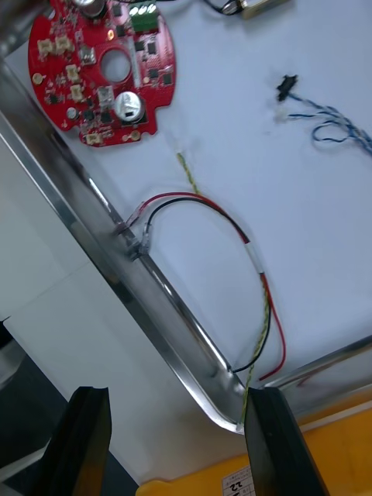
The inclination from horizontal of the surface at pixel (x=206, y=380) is 83 deg.
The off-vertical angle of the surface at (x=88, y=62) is 77 deg.
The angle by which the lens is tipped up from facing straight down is 20 deg.
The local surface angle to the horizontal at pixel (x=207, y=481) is 89 deg.
